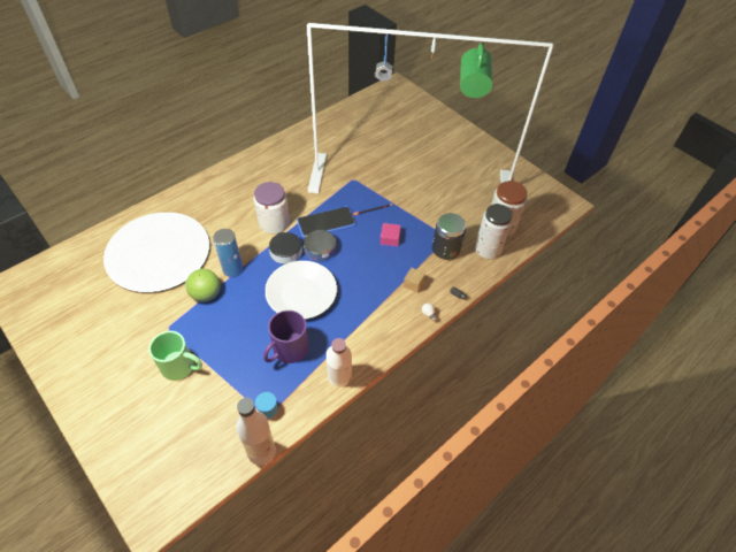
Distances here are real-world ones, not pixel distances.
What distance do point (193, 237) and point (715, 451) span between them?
2.026 meters

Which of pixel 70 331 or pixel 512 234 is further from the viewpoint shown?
pixel 512 234

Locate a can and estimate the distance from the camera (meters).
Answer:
[228,252], 1.363 meters

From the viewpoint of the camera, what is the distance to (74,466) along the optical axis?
2.037 m

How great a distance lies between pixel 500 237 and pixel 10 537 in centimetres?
186.2

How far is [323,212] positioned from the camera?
1575 mm

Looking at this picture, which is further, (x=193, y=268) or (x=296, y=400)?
(x=193, y=268)

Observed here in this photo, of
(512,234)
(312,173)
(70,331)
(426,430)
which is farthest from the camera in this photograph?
(426,430)

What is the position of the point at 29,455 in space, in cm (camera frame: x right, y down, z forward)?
(-122.3, 65.0, 205.4)

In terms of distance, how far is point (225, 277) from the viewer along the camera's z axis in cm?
144.7

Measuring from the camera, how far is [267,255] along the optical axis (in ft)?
4.884

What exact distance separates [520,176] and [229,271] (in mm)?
895

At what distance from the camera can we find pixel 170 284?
4.625 ft

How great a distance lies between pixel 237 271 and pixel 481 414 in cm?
87.8

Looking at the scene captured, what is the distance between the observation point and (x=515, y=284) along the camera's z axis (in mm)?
2573

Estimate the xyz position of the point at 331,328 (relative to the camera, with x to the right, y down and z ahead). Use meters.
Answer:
(-0.087, 0.125, 1.363)

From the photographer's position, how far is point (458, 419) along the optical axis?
2184 millimetres

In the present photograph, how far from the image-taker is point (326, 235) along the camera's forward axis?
1491 mm

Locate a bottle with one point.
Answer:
(254, 432)

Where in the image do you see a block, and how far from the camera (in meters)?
(414, 280), 1.411 meters
